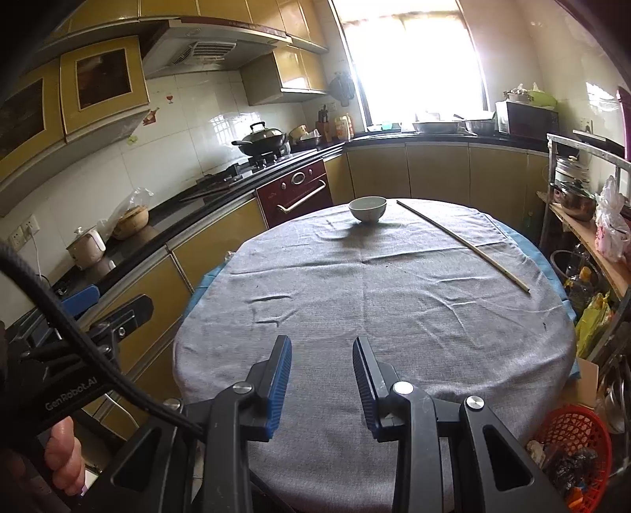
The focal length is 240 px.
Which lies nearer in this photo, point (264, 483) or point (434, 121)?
point (264, 483)

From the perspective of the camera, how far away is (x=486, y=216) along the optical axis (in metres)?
0.587

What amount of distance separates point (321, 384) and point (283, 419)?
2.81 inches

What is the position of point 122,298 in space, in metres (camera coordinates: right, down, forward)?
(-0.536, 0.055, 0.497)

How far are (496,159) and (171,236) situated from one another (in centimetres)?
173.5

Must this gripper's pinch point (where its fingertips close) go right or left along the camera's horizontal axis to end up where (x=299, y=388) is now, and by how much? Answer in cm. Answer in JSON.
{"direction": "left", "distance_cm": 2.9}

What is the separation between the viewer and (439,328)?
337 mm

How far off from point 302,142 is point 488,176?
1.425 metres

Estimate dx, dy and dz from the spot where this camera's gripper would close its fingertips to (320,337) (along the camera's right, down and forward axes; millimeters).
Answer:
(1, 59, 253)

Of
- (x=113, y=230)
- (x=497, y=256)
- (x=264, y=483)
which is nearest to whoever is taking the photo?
(x=264, y=483)

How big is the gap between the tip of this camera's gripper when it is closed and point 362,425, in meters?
0.189

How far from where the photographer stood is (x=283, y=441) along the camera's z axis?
0.248 meters

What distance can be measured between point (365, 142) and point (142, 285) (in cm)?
155.6

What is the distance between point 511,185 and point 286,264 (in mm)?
1516

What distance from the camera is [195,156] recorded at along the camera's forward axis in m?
1.162

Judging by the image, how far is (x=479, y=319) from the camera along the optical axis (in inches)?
12.76

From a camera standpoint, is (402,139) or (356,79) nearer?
(402,139)

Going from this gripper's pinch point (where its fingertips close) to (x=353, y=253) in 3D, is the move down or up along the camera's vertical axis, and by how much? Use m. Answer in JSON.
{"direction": "up", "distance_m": 0.094}

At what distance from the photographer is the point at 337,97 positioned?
1739 millimetres

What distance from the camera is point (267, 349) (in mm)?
385

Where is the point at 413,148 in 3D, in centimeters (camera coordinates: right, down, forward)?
(61.3, -84.8, 134.2)

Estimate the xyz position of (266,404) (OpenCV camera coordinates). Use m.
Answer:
(-0.018, 0.044, 0.074)

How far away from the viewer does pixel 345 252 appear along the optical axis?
0.581 metres

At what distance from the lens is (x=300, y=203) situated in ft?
3.636

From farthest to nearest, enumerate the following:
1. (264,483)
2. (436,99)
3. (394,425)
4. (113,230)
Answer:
(436,99)
(113,230)
(264,483)
(394,425)

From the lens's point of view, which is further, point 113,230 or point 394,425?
point 113,230

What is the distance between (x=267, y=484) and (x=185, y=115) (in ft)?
5.292
